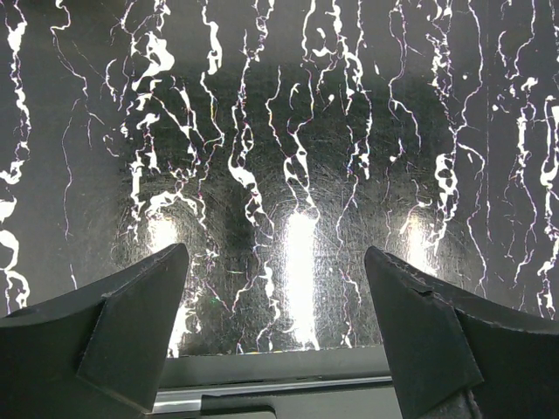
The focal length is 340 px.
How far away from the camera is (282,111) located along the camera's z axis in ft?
1.121

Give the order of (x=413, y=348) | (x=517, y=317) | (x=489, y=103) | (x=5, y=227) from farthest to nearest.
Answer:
1. (x=489, y=103)
2. (x=5, y=227)
3. (x=413, y=348)
4. (x=517, y=317)

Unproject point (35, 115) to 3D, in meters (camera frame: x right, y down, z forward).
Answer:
(-0.225, -0.089, 0.309)

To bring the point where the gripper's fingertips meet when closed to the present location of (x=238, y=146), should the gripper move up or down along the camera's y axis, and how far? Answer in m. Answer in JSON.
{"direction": "up", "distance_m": 0.085}

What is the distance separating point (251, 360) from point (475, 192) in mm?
298

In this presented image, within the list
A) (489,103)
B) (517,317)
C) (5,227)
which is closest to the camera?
(517,317)

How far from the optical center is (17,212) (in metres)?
0.306

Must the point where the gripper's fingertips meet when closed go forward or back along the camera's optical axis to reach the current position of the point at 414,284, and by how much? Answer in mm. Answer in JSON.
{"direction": "back", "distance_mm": 47}

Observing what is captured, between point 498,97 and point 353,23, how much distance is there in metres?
0.183

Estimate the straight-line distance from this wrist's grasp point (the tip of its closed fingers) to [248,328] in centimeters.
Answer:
21.0

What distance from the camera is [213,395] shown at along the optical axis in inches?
13.08

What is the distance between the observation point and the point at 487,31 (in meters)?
0.376

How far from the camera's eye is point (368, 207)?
353mm

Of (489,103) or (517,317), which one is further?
(489,103)

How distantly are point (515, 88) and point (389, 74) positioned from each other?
0.499 feet

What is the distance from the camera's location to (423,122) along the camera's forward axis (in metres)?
0.363

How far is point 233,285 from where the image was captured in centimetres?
33.2

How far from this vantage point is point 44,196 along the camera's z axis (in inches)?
12.16

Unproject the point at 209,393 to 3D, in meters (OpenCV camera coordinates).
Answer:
(-0.071, 0.178, 0.333)

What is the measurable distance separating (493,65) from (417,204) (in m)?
0.182

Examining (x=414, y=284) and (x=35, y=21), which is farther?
(x=35, y=21)

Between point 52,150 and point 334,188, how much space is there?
269mm

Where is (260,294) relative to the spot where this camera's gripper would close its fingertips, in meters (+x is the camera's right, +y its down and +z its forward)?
(-0.018, 0.062, 0.187)

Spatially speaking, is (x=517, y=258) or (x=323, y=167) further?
(x=517, y=258)

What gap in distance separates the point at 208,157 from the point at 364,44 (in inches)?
7.95

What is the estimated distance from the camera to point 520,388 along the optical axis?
0.192ft

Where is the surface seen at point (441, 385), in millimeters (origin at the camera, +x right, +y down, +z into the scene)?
(40, 43, 83)
